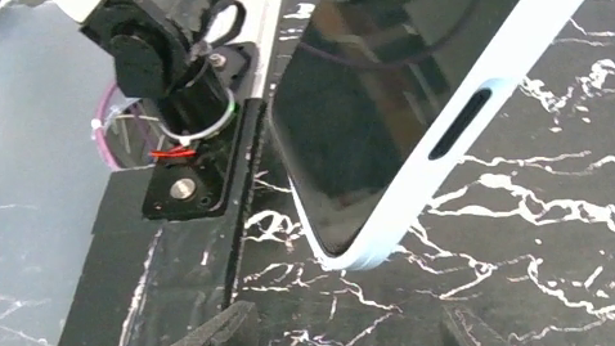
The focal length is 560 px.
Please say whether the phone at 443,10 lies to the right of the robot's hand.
Yes.

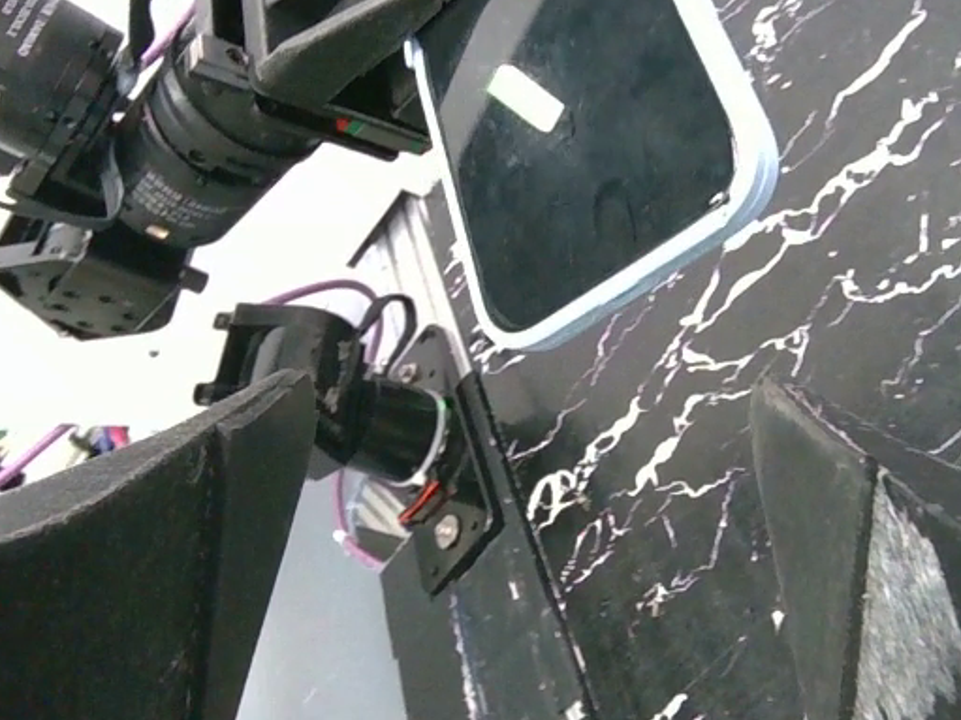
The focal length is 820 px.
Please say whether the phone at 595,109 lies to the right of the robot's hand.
Yes.

